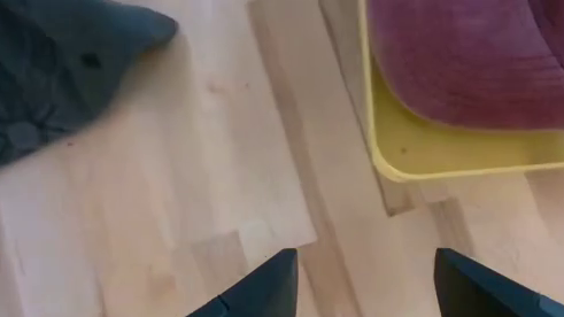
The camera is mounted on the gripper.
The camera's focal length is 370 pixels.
After mirroring the image left-to-right, would the maroon hat @ <494, 63> sit to the left or right of the dark grey hat @ <58, 47>?

left

After an up-down flip of the picture, where would the dark grey hat @ <58, 47> sit relative to the maroon hat @ <494, 63>: right or left?

left

